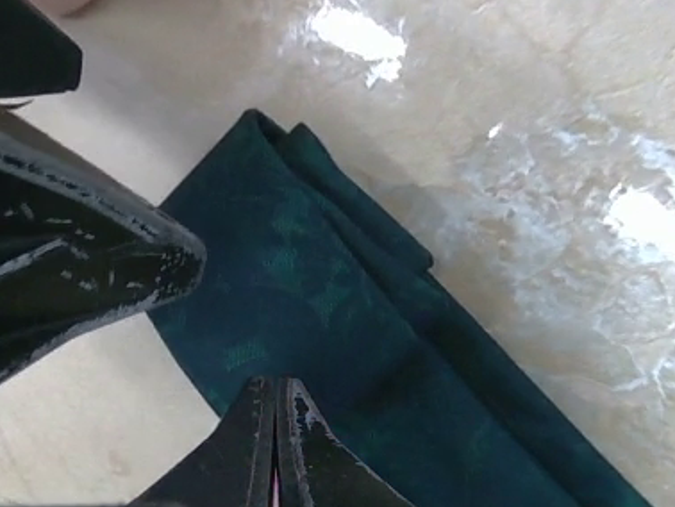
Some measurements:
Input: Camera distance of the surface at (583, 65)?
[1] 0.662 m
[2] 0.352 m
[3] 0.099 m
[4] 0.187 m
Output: 4
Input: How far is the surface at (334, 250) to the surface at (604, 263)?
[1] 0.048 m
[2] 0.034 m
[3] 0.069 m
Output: 3
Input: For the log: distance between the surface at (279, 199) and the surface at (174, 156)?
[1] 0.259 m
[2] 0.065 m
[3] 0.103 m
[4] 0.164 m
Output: 2
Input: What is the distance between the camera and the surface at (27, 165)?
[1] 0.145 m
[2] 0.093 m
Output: 2
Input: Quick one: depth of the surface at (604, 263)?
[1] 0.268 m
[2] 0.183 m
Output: 2
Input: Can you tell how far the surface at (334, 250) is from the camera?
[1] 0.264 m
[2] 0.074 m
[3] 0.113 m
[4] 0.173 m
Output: 4
